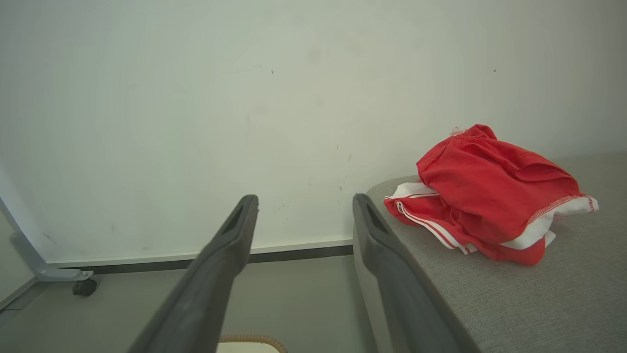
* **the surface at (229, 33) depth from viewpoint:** 0.54 m
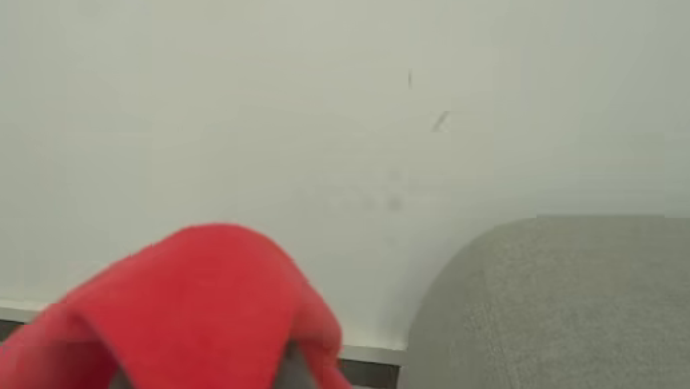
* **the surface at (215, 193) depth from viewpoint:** 0.66 m
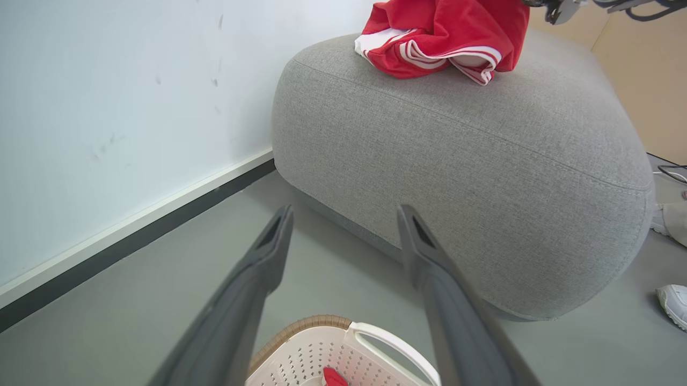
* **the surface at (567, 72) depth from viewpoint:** 0.40 m
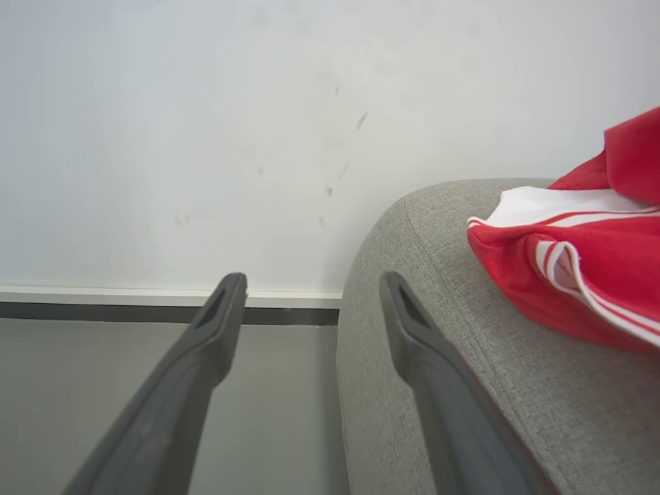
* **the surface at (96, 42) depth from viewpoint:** 0.35 m
